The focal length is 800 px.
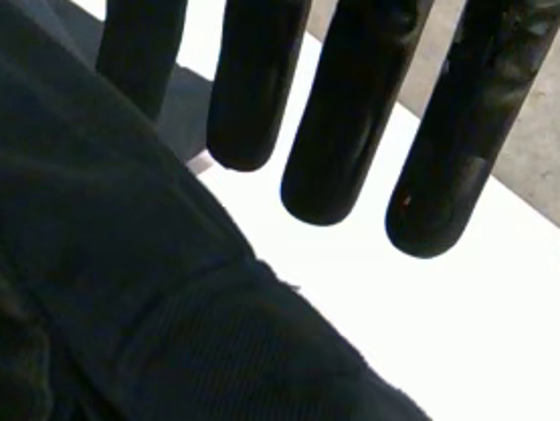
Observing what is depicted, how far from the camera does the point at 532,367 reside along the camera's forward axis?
0.524 meters

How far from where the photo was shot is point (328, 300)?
472mm

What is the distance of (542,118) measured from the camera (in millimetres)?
681

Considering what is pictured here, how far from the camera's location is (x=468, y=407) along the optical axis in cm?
47.1

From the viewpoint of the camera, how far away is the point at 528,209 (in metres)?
0.670

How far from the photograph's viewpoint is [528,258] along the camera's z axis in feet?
2.013
